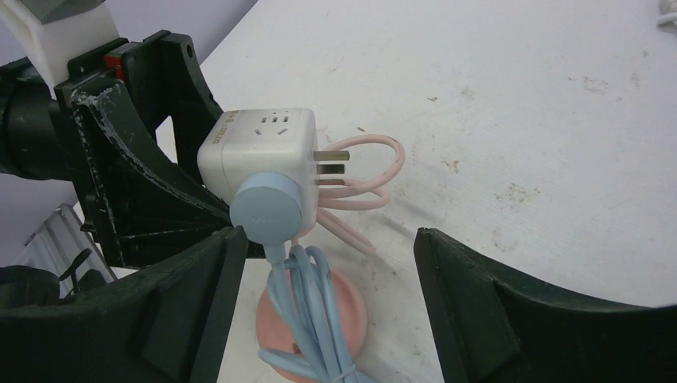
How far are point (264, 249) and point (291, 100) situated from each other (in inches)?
14.11

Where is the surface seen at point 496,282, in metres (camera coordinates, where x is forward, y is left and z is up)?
(0.084, -0.039, -0.022)

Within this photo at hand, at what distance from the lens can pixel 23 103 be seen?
0.560 ft

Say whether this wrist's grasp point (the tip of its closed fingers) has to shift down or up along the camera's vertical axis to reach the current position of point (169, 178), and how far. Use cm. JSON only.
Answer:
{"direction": "up", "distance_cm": 2.4}

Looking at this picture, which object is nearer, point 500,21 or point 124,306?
point 124,306

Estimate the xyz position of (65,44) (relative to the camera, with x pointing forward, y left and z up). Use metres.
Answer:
(0.149, 0.118, 0.064)

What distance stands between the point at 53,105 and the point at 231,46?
54.1 centimetres

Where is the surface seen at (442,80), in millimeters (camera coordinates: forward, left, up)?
(418, -129, 133)

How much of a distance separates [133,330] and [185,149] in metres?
0.190

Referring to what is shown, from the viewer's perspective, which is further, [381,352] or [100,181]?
[381,352]

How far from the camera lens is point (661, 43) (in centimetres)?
33.8

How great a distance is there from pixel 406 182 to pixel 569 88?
19.1cm

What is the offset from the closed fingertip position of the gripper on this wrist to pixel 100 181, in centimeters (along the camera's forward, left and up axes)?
(0.3, 10.1, 2.2)

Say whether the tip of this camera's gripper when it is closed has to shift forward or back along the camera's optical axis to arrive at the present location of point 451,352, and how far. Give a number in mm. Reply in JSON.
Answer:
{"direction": "back", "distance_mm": 42}

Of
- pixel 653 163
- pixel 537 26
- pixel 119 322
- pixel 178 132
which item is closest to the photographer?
pixel 119 322

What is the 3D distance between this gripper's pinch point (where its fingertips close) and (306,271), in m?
0.064

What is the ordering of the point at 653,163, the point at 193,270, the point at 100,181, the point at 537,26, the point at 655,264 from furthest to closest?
the point at 537,26, the point at 653,163, the point at 655,264, the point at 100,181, the point at 193,270

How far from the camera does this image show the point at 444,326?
0.371ft

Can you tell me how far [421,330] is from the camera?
30.2 centimetres

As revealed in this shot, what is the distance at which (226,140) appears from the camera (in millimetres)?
182

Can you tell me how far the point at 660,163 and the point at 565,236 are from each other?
0.332 feet

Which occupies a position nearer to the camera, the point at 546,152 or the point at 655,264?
the point at 655,264

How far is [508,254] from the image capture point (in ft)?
0.996

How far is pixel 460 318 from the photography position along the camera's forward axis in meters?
0.099

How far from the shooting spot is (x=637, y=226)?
10.92 inches

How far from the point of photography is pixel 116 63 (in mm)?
169

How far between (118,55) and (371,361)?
11.50 inches
